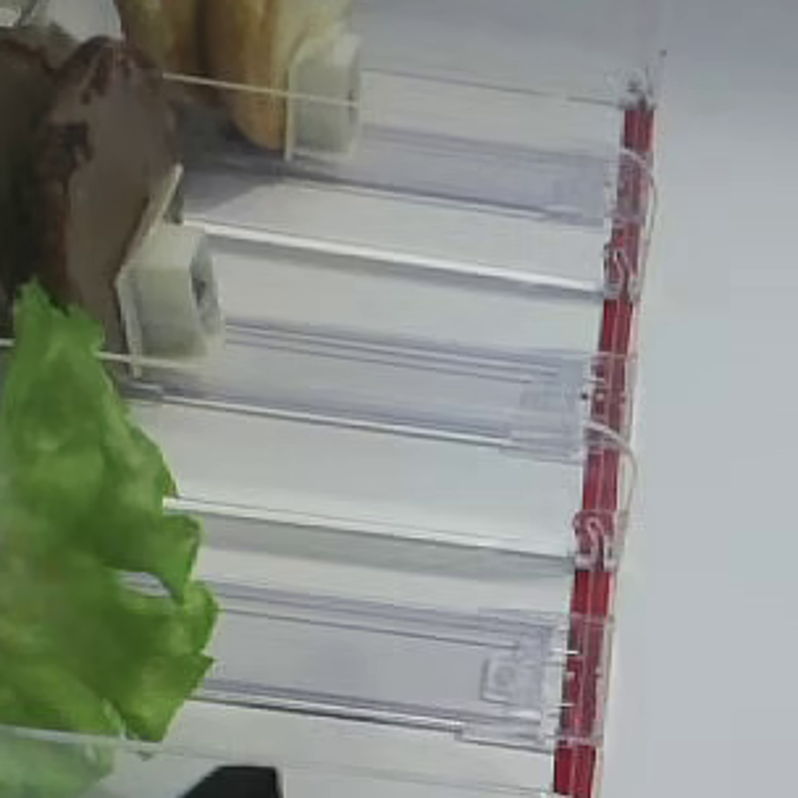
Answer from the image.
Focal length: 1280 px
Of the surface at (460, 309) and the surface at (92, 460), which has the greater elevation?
The surface at (92, 460).
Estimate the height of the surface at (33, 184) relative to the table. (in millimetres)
Approximately 80 mm.
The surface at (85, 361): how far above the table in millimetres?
Approximately 96 mm.
